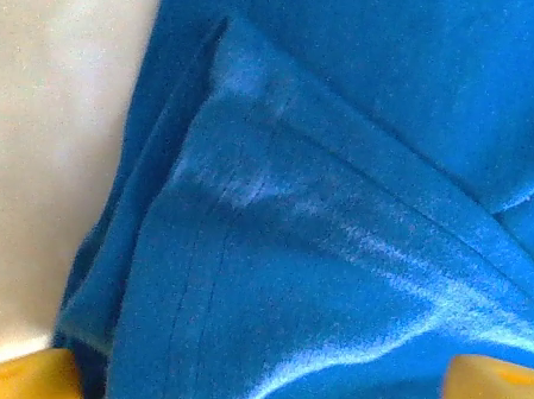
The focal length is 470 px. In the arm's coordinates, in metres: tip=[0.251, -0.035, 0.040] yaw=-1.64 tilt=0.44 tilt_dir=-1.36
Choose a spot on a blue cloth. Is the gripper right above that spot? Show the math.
Blue cloth: at (379, 181)
Where the gripper would land: (250, 360)
Error right in the picture ≈ 0.038 m
Error up in the picture ≈ 0.032 m
Picture right, in the arm's axes = (cos(yaw), sin(yaw)) = (cos(-1.64), sin(-1.64)) = (-0.069, -0.998)
Picture up, in the arm's axes = (-sin(yaw), cos(yaw)) = (0.998, -0.069)
Move = error right * picture right + error up * picture up = 0.038 * (-0.069, -0.998) + 0.032 * (0.998, -0.069) = (0.029, -0.040) m
Goal = tip + move = (0.251, -0.035) + (0.029, -0.040) = (0.280, -0.075) m
Distance to move = sqrt(0.029^2 + (-0.040)^2) = 0.049 m
Lined up (within 0.02 m)? 0.049 >= 0.02, so no
